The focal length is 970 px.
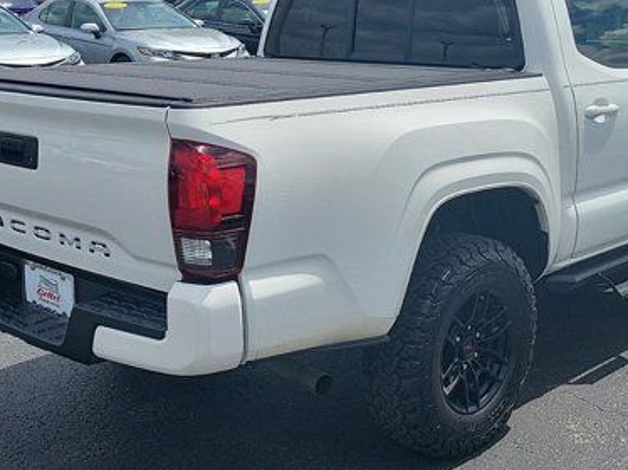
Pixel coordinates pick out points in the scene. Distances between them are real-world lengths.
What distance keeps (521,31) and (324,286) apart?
1592 mm

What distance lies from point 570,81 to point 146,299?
1.99m

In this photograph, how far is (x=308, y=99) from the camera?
9.85 ft

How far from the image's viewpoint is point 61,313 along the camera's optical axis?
3.34 m

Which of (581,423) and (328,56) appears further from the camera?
(328,56)

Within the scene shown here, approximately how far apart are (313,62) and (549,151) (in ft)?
4.62

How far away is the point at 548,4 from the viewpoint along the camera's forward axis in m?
3.98

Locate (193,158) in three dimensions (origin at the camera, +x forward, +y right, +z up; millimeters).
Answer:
(2758, -340, 217)

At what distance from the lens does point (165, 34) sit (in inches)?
525

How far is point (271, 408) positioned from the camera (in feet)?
13.6

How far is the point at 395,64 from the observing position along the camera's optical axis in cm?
445

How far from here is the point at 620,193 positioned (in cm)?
432

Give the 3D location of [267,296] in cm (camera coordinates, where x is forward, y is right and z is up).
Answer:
(292, -14, -18)

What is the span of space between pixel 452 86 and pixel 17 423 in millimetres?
2216

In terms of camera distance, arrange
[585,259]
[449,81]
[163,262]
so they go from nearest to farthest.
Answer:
1. [163,262]
2. [449,81]
3. [585,259]

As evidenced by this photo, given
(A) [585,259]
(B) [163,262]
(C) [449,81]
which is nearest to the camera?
(B) [163,262]

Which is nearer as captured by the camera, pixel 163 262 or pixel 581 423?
pixel 163 262

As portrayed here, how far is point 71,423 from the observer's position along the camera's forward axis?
403 cm

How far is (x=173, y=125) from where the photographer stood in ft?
9.10

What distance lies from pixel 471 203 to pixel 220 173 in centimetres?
136

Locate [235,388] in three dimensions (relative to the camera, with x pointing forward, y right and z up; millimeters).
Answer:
(4346, -344, -677)

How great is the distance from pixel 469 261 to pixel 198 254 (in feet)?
3.65
